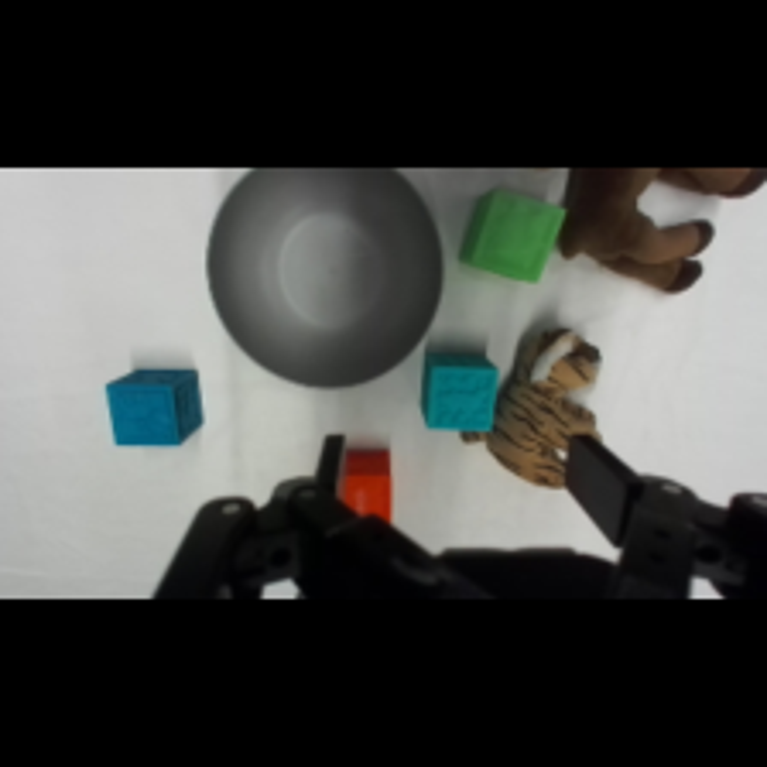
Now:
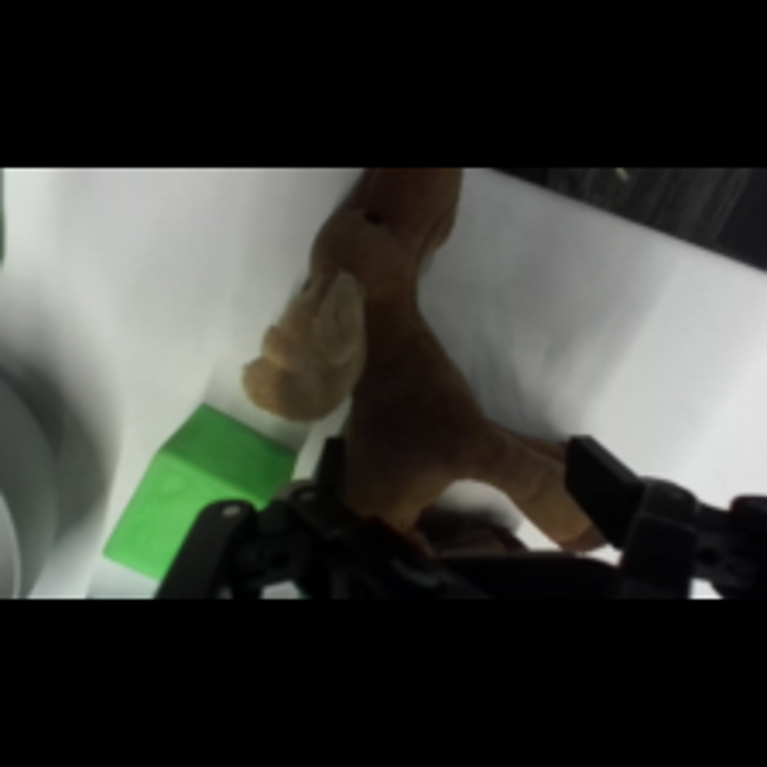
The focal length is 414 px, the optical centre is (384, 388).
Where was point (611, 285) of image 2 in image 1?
out of view
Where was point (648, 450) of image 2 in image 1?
out of view
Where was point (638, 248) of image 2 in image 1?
out of view
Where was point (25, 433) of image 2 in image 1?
[412, 215]
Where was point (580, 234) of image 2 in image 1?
out of view
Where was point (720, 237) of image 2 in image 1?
out of view
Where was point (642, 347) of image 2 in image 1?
out of view
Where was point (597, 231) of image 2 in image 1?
out of view
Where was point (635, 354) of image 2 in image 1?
out of view
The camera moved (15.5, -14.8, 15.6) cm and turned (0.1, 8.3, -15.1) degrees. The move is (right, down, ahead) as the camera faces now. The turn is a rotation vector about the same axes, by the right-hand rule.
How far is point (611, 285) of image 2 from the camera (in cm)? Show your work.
Match in image 1: out of view, so can't triangulate
Estimated depth ≈ 19.6 cm
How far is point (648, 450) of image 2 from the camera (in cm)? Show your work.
Match in image 1: out of view, so can't triangulate
Estimated depth ≈ 22.3 cm
